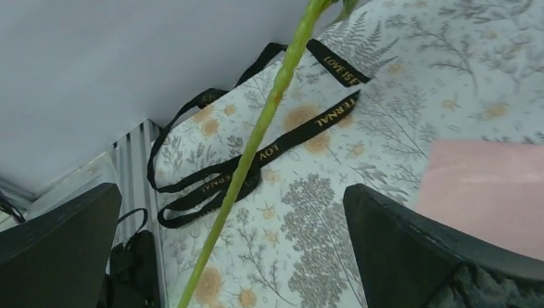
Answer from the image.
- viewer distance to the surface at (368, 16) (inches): 20.6
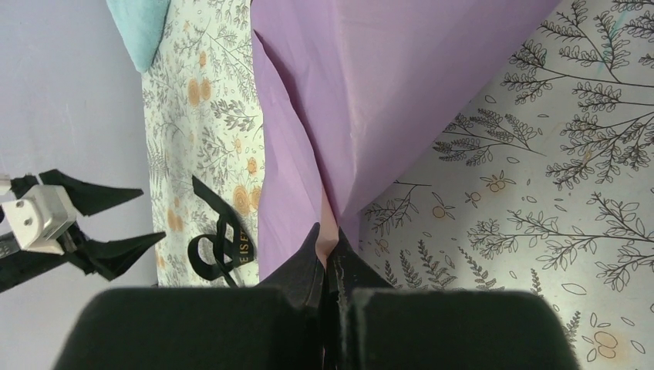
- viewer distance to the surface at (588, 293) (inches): 6.6
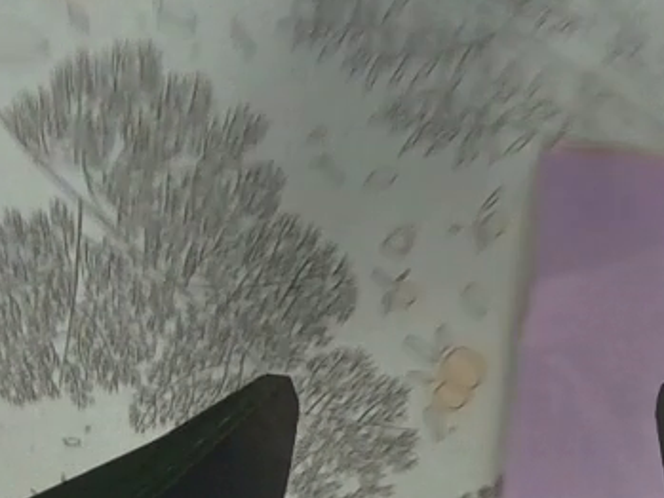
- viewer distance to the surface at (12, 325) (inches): 8.3
